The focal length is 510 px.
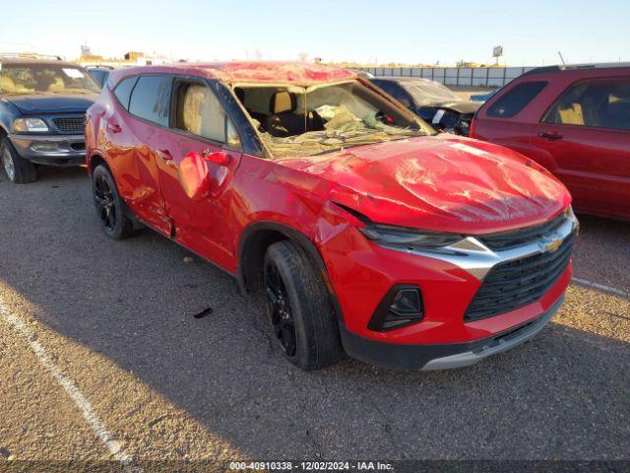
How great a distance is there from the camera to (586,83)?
5121 millimetres

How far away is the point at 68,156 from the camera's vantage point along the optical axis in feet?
25.1

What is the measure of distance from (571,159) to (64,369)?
4817 millimetres

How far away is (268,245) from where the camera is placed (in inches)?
126

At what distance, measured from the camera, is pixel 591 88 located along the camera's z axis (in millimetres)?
5090

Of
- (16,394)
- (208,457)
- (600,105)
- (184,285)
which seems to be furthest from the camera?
(600,105)

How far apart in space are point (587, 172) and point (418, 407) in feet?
11.4

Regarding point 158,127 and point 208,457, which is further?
point 158,127

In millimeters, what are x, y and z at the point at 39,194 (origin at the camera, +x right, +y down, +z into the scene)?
(-3994, -607, 7352)

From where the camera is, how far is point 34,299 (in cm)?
402

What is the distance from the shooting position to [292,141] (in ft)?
11.4

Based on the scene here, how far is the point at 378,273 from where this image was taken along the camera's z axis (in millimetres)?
2361

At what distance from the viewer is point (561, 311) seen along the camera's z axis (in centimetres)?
361

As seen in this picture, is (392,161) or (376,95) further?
(376,95)

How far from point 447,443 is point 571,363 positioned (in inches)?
43.0

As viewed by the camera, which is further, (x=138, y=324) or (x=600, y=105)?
(x=600, y=105)

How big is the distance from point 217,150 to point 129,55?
161 ft

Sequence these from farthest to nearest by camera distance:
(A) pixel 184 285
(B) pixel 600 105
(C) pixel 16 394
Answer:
(B) pixel 600 105, (A) pixel 184 285, (C) pixel 16 394

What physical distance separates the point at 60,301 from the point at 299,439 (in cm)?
247

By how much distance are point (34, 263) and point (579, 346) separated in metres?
4.57

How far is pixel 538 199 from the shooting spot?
2.74 m

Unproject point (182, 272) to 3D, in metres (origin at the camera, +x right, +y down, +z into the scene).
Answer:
(-1.17, 0.32, 4.49)

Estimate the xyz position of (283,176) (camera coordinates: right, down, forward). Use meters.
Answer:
(-0.18, -0.34, 2.87)
